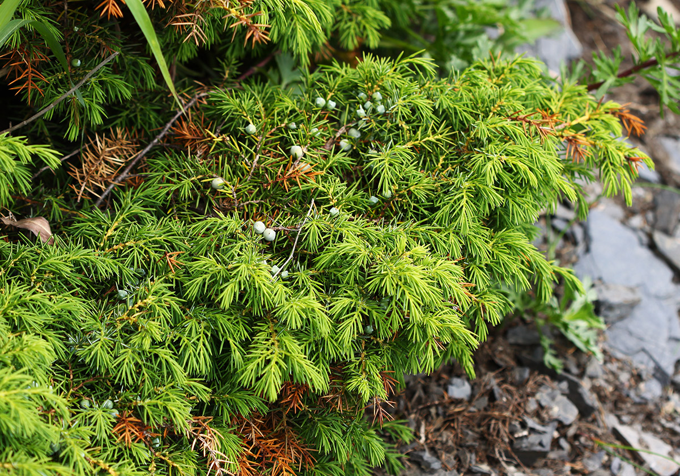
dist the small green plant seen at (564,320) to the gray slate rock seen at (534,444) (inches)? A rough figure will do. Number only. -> 4
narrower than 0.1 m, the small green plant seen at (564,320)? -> Yes
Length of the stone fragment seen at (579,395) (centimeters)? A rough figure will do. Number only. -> 4
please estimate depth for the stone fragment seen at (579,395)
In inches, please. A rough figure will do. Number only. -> 18
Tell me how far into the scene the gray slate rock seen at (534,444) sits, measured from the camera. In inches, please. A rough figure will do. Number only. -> 17
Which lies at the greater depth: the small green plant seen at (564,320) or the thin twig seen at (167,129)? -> small green plant
